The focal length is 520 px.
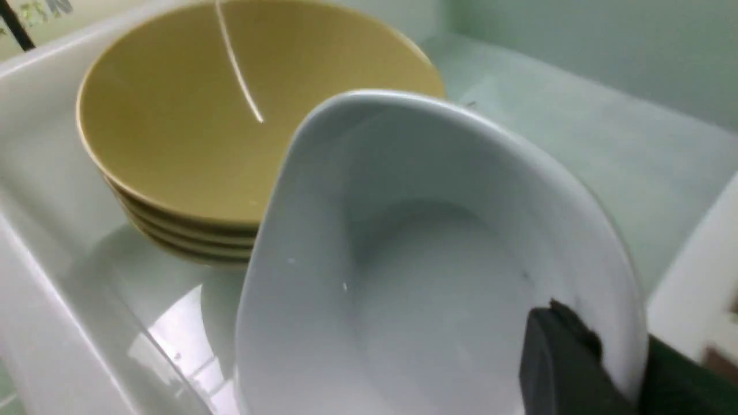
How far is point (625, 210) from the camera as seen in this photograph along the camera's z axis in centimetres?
41.4

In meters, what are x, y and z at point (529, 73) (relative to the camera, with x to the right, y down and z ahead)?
(0.159, -0.153, 0.558)

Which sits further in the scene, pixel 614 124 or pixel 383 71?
pixel 614 124

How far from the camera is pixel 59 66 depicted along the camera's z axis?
0.37m

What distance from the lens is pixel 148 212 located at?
0.26m

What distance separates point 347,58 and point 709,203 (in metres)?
0.30

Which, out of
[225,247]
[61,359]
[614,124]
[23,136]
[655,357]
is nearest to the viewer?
[655,357]

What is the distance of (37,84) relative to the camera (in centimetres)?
36.7

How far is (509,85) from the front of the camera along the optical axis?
54.7 centimetres

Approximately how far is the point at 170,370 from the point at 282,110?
202mm

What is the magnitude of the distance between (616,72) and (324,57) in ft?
0.91

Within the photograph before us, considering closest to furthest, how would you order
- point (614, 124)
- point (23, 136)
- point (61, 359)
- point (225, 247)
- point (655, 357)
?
point (655, 357) → point (61, 359) → point (225, 247) → point (23, 136) → point (614, 124)

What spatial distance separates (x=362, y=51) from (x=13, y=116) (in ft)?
0.81

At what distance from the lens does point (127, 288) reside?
379 mm

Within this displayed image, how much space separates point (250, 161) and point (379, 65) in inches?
4.61

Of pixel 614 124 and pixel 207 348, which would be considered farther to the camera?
pixel 614 124

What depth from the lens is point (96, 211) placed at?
1.381 ft

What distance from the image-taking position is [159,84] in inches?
14.03

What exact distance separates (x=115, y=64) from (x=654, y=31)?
0.42 metres

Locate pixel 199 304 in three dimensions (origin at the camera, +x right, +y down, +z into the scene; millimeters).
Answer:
(-126, 61, 366)

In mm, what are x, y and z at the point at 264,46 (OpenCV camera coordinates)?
(-89, -132, 404)

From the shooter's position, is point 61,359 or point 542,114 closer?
point 61,359

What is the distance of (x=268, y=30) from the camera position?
40.1 cm
